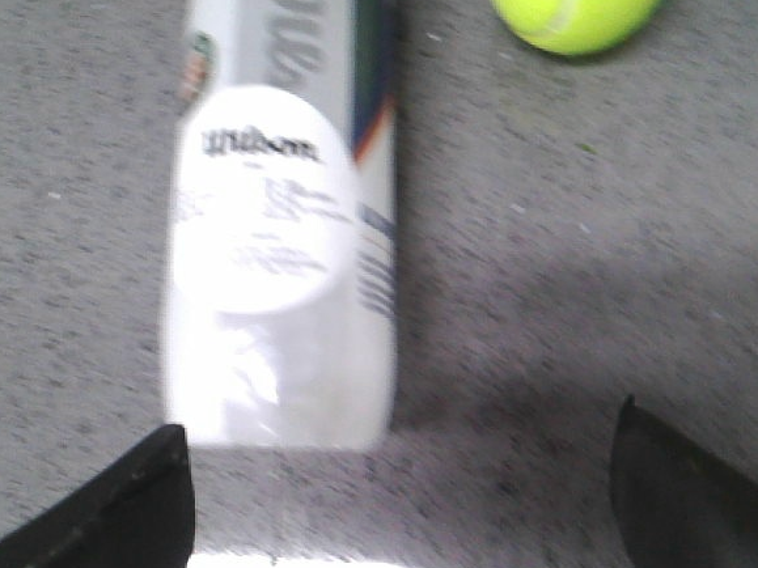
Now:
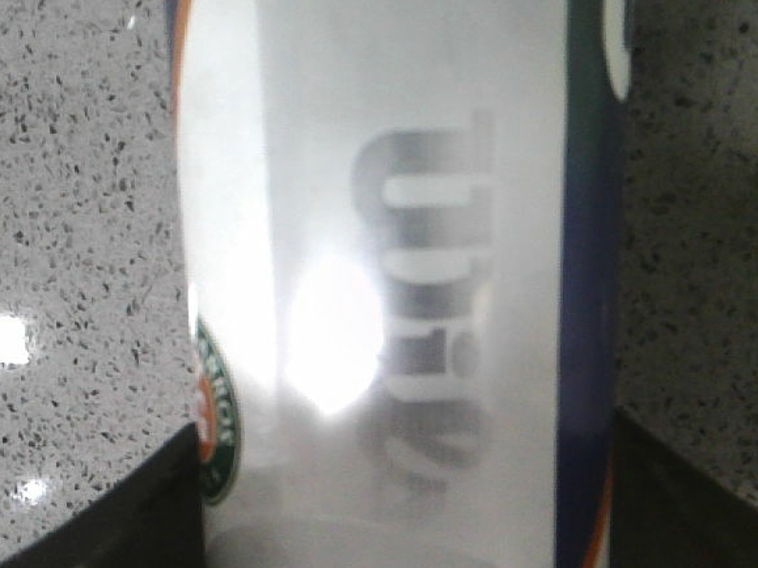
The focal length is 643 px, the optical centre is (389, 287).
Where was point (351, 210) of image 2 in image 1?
out of view
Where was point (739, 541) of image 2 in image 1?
on the gripper
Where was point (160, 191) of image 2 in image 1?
[159, 101]
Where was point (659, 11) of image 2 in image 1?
[419, 21]
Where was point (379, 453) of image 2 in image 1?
[271, 62]
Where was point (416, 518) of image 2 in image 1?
[284, 87]
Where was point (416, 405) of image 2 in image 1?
[287, 44]
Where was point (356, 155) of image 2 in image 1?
out of view
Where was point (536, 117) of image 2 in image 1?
out of view
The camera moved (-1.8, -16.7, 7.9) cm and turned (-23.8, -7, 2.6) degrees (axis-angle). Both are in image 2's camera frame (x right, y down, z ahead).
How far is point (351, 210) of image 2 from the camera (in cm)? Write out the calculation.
In image 1: out of view, so can't triangulate
Depth ≈ 7.6 cm
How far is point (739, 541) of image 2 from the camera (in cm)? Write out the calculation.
In image 1: it moves with the camera, so can't triangulate
Depth ≈ 7.3 cm
